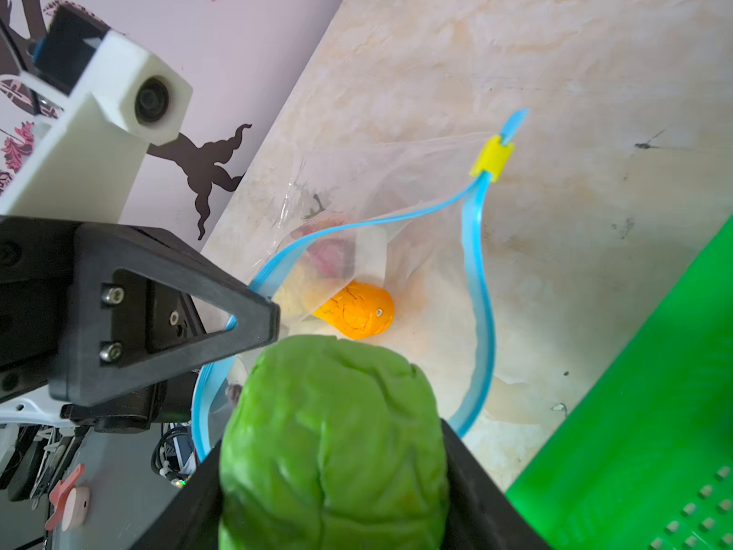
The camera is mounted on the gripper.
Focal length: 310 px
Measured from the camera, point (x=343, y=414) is 69 mm away.
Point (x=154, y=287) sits 133 mm from the camera.
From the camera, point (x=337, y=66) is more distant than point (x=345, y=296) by 228 mm.
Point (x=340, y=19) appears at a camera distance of 540 mm.
